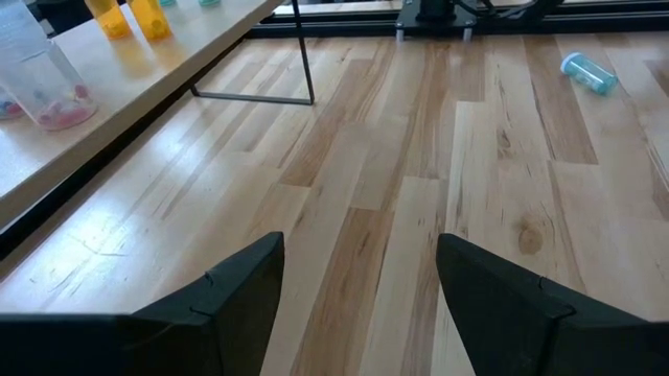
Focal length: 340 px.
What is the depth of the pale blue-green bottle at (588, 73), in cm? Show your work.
Real size ~ 6.4 cm
Opposite edges: (565, 59), (612, 87)
Size in the image = sqrt((612 - 565)**2 + (87 - 59)**2) = 55 px
Distance from the camera = focal length * real size / size in the image = 340 * 6.4 / 55 = 39.6 cm
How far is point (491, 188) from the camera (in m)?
0.313
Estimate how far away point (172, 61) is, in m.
0.249
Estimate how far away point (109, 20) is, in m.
0.310
